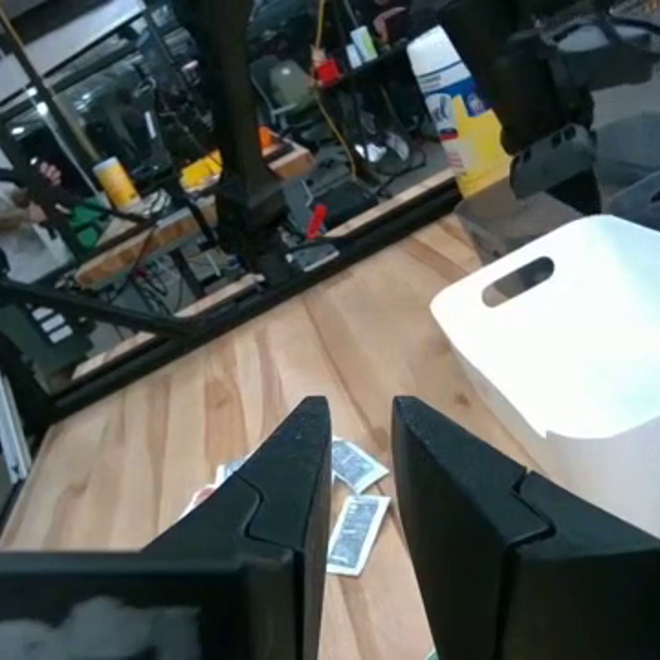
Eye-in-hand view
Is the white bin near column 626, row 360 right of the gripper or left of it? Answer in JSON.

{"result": "right"}

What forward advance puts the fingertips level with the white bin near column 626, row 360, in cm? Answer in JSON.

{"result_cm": 26}

